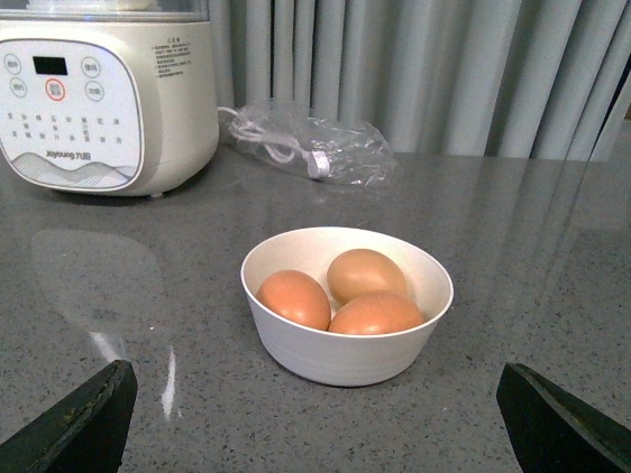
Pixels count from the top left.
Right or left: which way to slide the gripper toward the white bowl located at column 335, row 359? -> Right.
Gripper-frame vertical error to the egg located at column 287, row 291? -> Down 62 millimetres.
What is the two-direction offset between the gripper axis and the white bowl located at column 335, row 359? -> Right 22 millimetres, down 76 millimetres.
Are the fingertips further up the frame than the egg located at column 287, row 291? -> No.
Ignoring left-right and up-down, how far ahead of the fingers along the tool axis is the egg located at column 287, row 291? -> 134 millimetres.
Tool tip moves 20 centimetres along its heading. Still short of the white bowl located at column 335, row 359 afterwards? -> No.
